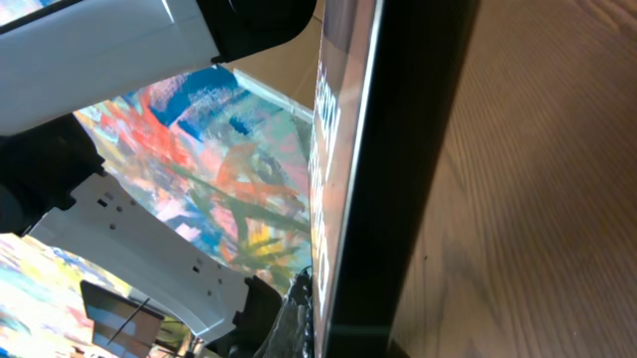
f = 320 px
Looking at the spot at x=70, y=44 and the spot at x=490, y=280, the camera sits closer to the spot at x=70, y=44.
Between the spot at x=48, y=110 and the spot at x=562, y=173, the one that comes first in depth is the spot at x=48, y=110.
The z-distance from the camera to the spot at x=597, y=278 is 20 centimetres.
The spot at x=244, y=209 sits 111 centimetres from the camera.
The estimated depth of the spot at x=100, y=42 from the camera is 18 centimetres.
